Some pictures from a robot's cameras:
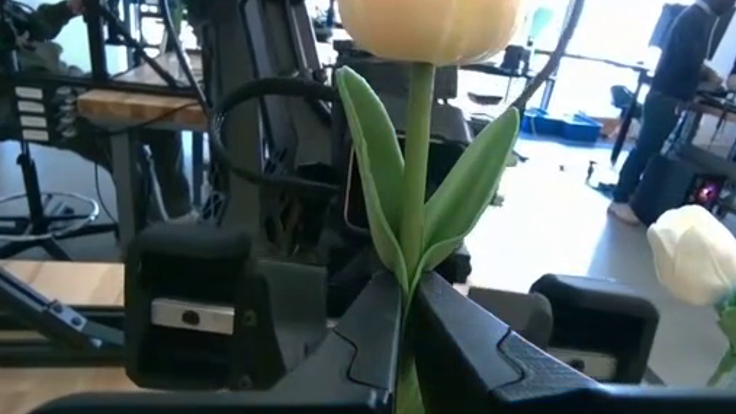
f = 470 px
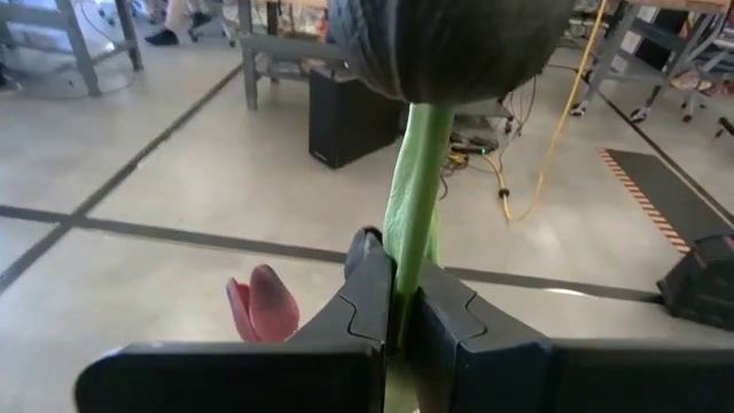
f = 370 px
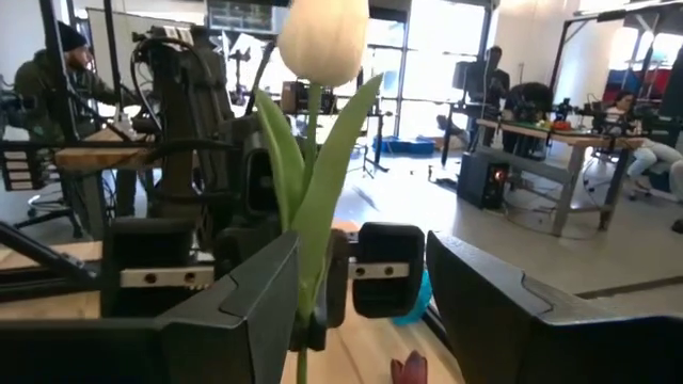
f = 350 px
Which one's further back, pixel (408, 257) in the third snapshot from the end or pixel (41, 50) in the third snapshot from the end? Pixel (41, 50) in the third snapshot from the end is the more distant one.
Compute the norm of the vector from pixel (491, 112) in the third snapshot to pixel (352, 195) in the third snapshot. About 69.2 inches apart.
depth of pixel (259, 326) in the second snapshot Around 7.9 inches.
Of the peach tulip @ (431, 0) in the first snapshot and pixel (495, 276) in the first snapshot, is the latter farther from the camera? yes
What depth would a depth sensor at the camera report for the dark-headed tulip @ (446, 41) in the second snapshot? I'd say 2.4 inches.
